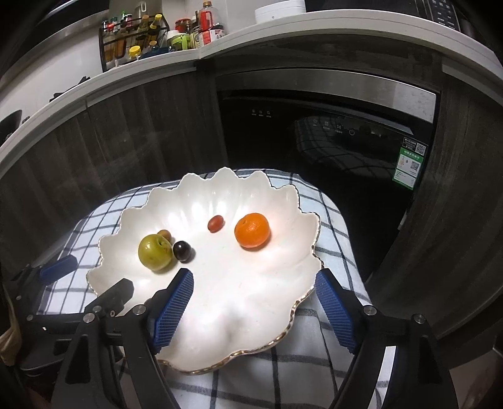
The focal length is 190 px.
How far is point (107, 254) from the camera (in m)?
0.210
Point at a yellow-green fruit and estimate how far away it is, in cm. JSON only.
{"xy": [155, 252], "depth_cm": 21.9}
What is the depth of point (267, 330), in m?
0.141
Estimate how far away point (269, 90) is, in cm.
38.9
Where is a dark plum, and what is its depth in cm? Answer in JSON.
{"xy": [181, 251], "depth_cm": 23.8}
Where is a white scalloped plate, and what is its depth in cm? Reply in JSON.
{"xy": [283, 283], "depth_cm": 19.7}
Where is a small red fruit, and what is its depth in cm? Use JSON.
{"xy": [215, 223], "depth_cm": 28.4}
